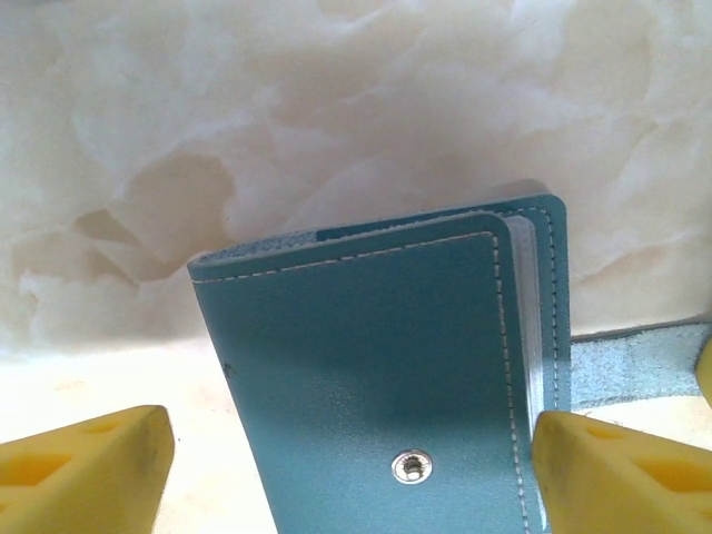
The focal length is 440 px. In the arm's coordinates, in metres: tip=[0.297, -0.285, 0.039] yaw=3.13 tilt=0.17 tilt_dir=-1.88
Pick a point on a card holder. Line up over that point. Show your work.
Card holder: at (378, 334)
Spot straight below the gripper: (352, 430)
Offset right in the picture ~ 0.005 m
Offset up in the picture ~ 0.025 m
Picture right, in the arm's axes = (cos(yaw), sin(yaw)) = (cos(3.13), sin(3.13)) = (-1.000, 0.012)
Picture up, in the arm's axes = (-sin(yaw), cos(yaw)) = (-0.012, -1.000)
Move = offset right * picture right + offset up * picture up = 0.005 * (-1.000, 0.012) + 0.025 * (-0.012, -1.000) = (-0.005, -0.025) m
New position = tip + move = (0.297, -0.285) + (-0.005, -0.025) = (0.292, -0.310) m
Distance to move = sqrt((-0.005)**2 + (-0.025)**2) = 0.025 m
Lined up to begin with (within 0.02 m)? 0.025 >= 0.02, so no
